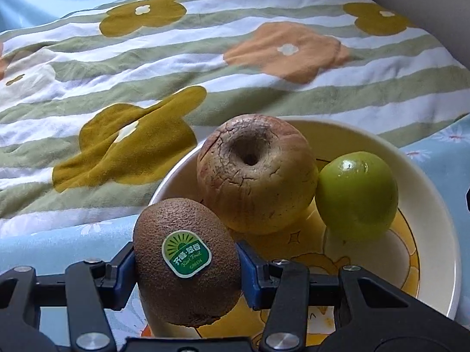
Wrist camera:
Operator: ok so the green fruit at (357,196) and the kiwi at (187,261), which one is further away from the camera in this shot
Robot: green fruit
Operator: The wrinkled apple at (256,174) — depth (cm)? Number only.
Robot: 16.5
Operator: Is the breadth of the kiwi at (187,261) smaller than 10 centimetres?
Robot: yes
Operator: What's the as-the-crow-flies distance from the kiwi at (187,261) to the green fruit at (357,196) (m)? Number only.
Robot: 0.105
